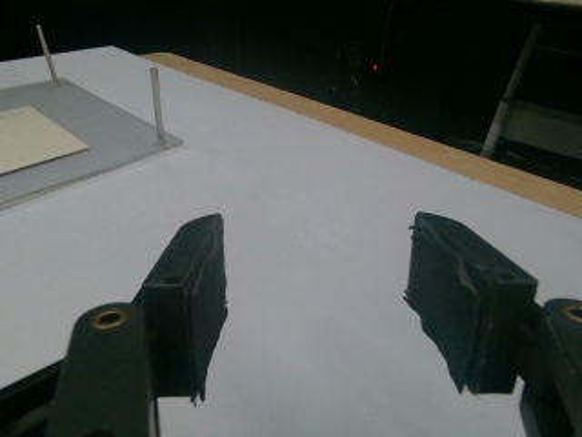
1. Would the spot at pixel (x=282, y=301) be more than 20 in from the camera in this shot? (yes/no)
No
2. Looking at this photo, what's the depth of the plate at (x=99, y=122)? Answer in a sentence.
It's about 15.4 in away.
3. in the picture how much farther away the spot at pixel (x=471, y=122) is than the spot at pixel (x=224, y=40)
Answer in a sentence.
That's about 12.5 in.
4. Distance of the spot at pixel (x=448, y=70) from camera < 100 in? (yes/no)
Yes
5. Between the spot at pixel (x=186, y=343) and the spot at pixel (x=442, y=388), which is further from where the shot was taken? Answer in a sentence.
My answer is the spot at pixel (x=442, y=388).
6. Taking depth into account, what's the distance between the plate at (x=99, y=122) and the spot at pixel (x=448, y=70)? Tell me briefly.
64.1 in
7. What's the depth to the spot at pixel (x=453, y=284)? Tell me briefly.
Somewhere near 3.2 in.
